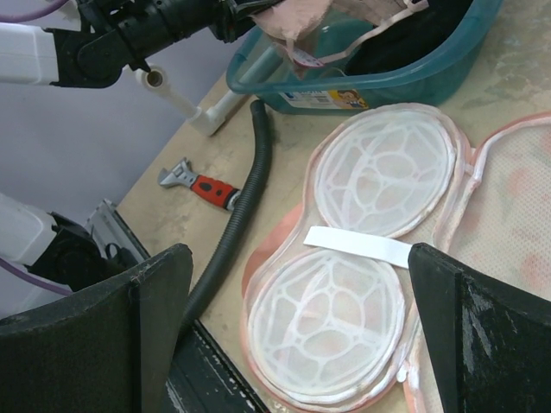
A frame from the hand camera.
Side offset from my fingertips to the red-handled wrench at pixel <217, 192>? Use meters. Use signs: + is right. -0.12
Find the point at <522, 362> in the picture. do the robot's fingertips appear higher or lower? higher
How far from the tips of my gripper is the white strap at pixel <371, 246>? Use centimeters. 22
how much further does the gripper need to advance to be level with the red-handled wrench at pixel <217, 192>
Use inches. 11
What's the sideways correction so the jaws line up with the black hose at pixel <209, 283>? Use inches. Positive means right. -4
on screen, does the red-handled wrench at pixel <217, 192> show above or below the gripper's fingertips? above
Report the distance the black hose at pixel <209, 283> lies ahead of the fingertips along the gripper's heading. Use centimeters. 13
